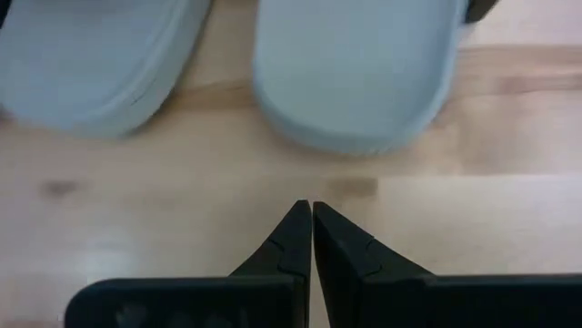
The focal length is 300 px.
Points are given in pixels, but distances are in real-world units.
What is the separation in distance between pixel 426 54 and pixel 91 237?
6.76 inches

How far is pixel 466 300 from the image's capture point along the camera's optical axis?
3.6 centimetres

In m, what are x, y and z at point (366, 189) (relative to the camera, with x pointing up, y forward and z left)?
(-0.012, 0.135, -0.035)

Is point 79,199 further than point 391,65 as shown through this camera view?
Yes

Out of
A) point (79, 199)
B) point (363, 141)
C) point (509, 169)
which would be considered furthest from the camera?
point (79, 199)

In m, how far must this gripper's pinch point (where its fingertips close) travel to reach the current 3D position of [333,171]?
0.034

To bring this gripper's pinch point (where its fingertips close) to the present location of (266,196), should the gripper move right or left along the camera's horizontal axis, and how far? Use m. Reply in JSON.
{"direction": "left", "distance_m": 0.021}

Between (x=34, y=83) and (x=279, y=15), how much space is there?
4.46 inches

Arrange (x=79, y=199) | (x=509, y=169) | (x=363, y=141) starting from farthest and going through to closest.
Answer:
(x=79, y=199) → (x=509, y=169) → (x=363, y=141)

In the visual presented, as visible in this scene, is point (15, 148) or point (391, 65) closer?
point (391, 65)

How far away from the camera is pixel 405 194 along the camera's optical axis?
133 mm

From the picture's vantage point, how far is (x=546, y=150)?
128mm

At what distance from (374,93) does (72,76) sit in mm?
129

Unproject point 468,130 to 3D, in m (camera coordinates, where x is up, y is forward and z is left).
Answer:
(0.015, 0.133, -0.081)

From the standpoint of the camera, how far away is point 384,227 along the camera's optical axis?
0.432ft

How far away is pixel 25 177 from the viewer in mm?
158

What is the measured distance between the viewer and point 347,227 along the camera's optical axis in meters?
0.084

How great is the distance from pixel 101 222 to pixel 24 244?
0.044 metres

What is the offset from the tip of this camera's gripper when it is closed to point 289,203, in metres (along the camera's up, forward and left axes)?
(0.000, 0.029, 0.011)

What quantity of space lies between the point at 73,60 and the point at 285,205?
4.54 inches

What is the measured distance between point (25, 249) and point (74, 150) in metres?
0.056

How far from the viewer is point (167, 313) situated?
0.036 metres

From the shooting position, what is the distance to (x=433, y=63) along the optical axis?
10.3 cm

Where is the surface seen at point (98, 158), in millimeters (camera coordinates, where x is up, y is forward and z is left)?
(3, 154, 100)

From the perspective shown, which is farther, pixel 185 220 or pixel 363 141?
pixel 185 220

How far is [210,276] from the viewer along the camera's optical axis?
0.139 meters

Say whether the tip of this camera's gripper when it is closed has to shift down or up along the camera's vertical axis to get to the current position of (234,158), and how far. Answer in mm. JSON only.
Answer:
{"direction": "up", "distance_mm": 21}
